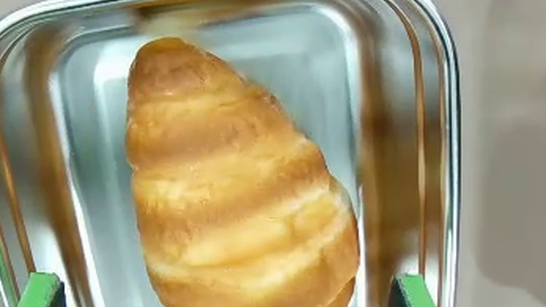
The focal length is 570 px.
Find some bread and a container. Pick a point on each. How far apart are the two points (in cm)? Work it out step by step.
Bread: at (247, 229), depth: about 15.6 cm
Container: at (348, 44), depth: about 18.3 cm
Difference across the image: about 6.5 cm
Depth difference = 18.3 - 15.6 = 2.7 cm
Distance = sqrt(difference across the image^2 + depth difference^2) = sqrt(6.5^2 + 2.7^2) = 7.0 cm
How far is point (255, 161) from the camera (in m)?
0.16
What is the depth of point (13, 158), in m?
0.17
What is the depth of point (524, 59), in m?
0.20
